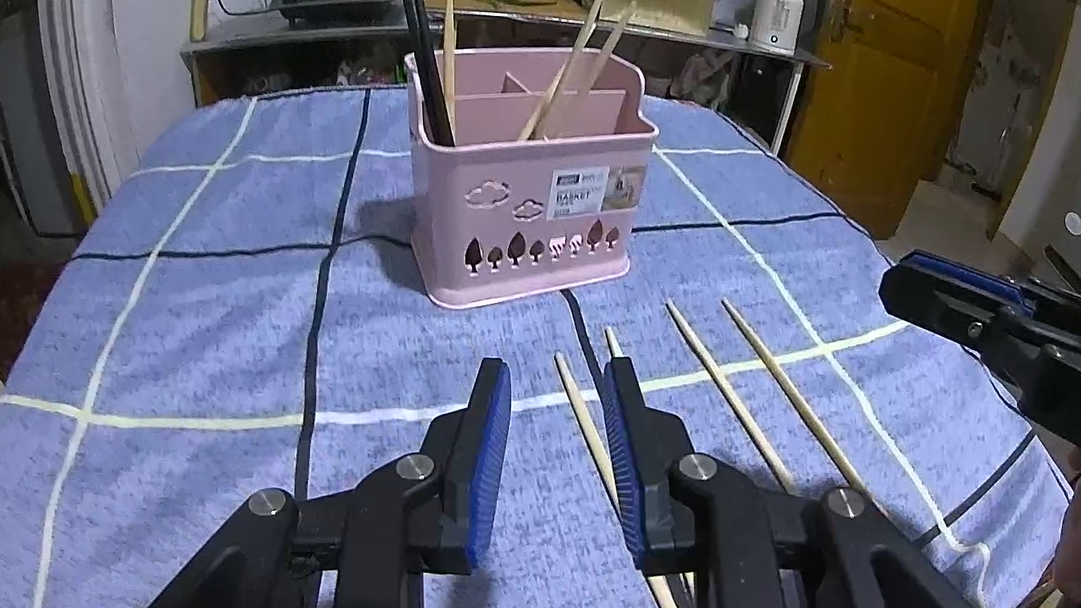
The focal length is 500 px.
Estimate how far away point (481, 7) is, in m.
1.100
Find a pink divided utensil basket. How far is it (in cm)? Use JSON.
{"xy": [510, 217], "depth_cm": 29.0}
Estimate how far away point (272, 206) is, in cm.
36.8
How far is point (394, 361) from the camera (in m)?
0.264
